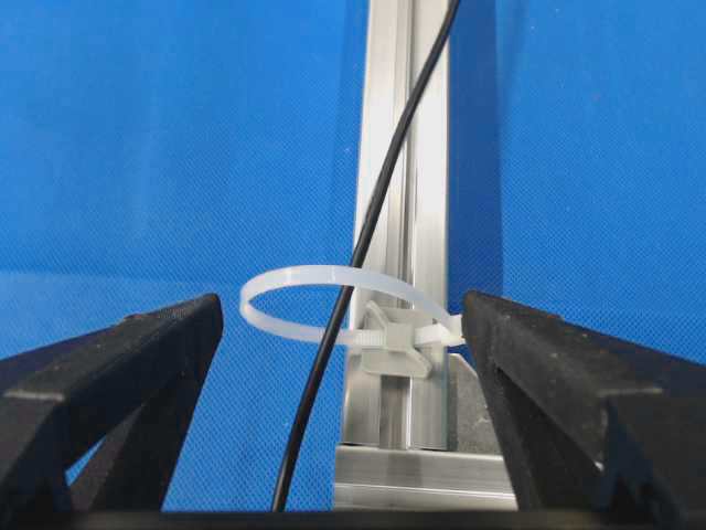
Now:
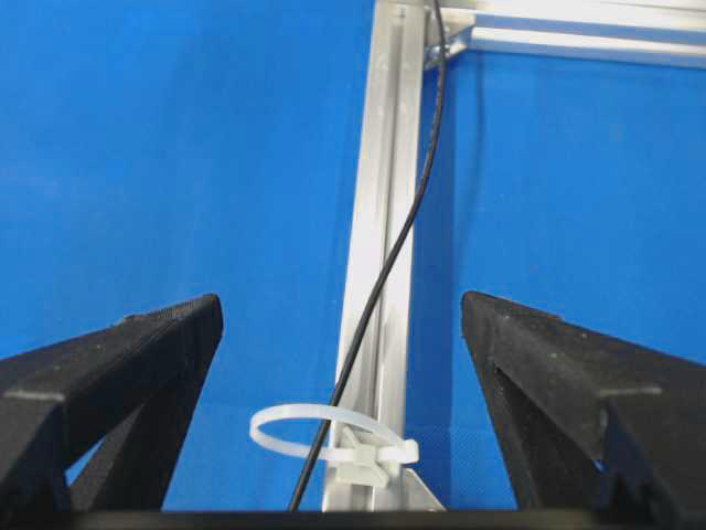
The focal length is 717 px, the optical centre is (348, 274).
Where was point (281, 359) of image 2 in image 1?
[283, 223]
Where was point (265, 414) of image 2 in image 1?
[261, 282]
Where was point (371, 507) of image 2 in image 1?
[407, 405]
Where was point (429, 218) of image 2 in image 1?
[466, 40]
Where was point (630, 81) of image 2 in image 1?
out of view
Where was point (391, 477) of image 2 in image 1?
[433, 365]
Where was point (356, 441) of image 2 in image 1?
[386, 319]
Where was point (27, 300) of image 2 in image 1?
out of view
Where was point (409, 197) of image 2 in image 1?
[441, 9]
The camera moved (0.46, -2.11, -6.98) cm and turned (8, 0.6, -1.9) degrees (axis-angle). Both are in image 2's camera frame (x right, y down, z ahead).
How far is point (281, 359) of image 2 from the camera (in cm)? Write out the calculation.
Match in image 1: (283, 223)
Lens distortion: small
Without the rotation = (283, 223) rotated by (-8, -0.6, 1.9) degrees = (276, 321)
Parallax in y = 321 - 359 = -38 px
Pixels from centre = 321 - 274 = 47 px
Depth = (focal length * move down - pixels from centre * move ahead) / parallax = (717 * (-2.11) - 47 * (-6.98)) / (-38) = (-1512.87 - (-328.06)) / (-38) = -1184.81 / (-38) = 31.2 cm
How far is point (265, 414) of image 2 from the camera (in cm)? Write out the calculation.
Match in image 1: (261, 282)
Lens distortion: small
Without the rotation = (261, 282) rotated by (-8, -0.6, 1.9) degrees = (250, 380)
Parallax in y = 380 - 414 = -34 px
Pixels from centre = 380 - 274 = 106 px
Depth = (focal length * move down - pixels from centre * move ahead) / parallax = (717 * (-2.11) - 106 * (-6.98)) / (-34) = (-1512.87 - (-739.88)) / (-34) = -772.99 / (-34) = 22.7 cm
